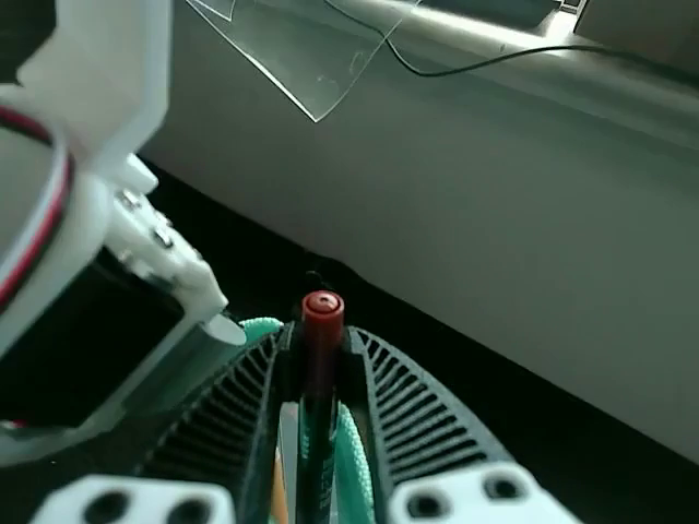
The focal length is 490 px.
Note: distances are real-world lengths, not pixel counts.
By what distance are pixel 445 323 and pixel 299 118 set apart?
260 mm

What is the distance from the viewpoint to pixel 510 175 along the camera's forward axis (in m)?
0.41

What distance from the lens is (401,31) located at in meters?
0.38

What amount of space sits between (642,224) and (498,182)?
4.31 inches

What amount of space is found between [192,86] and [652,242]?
0.49 m

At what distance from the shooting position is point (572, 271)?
16.12 inches

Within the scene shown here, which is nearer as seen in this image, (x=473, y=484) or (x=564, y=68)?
(x=473, y=484)

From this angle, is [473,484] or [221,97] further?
[221,97]

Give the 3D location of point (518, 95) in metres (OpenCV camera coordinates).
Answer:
(0.128, -0.117, 0.369)

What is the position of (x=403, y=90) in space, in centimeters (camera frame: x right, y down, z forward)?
(5.0, -13.9, 42.2)

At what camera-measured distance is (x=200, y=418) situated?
9.3 cm

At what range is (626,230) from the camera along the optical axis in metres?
0.37

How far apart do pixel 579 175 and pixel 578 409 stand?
0.677 ft

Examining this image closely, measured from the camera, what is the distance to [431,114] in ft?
1.38

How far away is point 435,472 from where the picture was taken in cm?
8.4

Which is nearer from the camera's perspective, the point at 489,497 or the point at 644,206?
the point at 489,497

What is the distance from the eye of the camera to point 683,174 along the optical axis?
336 mm

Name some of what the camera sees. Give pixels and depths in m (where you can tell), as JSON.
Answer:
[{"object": "red cap", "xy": [322, 311]}, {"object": "white wall", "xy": [490, 218], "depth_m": 0.435}]
